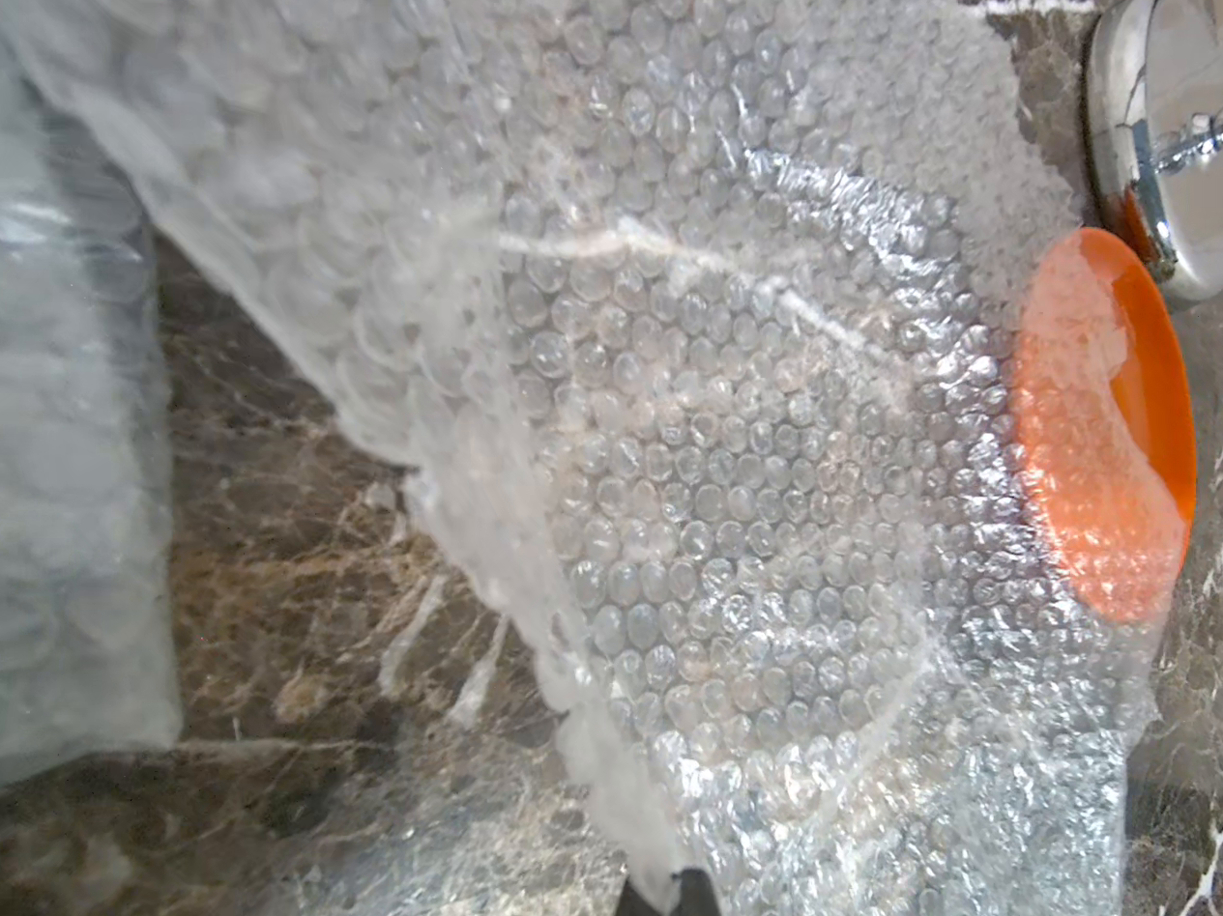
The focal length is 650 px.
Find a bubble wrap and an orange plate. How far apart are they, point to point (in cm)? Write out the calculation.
Bubble wrap: pixel (632, 223), depth ≈ 16.3 cm
Orange plate: pixel (1103, 388), depth ≈ 24.6 cm
Gap in the image plane ≈ 17.6 cm
Depth gap = 24.6 − 16.3 = 8.3 cm
Straight-line distance = √(gap in the image plane² + depth gap²) = √(17.6² + 8.3²) = 19.5 cm
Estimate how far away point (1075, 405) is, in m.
0.239
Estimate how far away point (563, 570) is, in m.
0.148
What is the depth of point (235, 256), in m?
0.116
